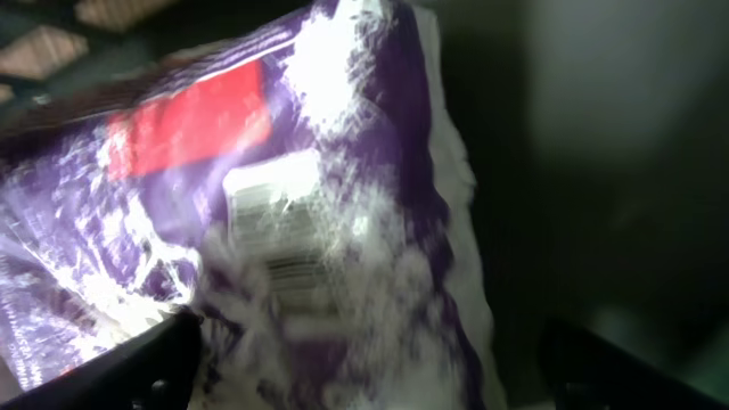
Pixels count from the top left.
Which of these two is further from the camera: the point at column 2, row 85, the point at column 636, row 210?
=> the point at column 2, row 85
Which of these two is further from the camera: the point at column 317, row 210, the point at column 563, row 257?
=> the point at column 563, row 257
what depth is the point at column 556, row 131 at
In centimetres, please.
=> 9.6 centimeters
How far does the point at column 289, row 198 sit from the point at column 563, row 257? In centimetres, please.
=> 7.7 centimeters
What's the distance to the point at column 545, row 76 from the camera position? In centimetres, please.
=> 9.3 centimeters
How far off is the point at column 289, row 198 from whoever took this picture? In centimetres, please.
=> 7.9 centimeters
